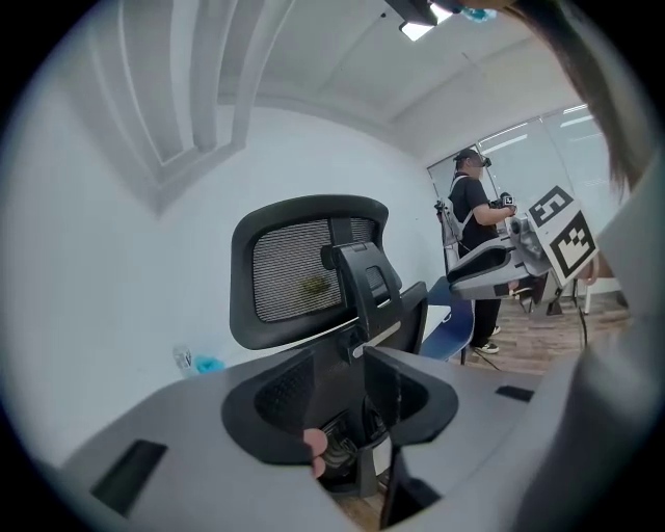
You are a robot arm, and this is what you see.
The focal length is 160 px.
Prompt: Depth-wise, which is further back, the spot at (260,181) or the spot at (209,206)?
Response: I think the spot at (260,181).

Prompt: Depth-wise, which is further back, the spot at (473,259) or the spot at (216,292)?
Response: I think the spot at (216,292).

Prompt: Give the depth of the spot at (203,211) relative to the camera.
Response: 63.5 centimeters from the camera.

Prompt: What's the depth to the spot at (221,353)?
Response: It's about 63.1 centimeters away.

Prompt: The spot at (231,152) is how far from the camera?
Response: About 70.1 centimeters from the camera.

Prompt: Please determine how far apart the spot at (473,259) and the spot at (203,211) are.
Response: roughly 101.2 centimeters

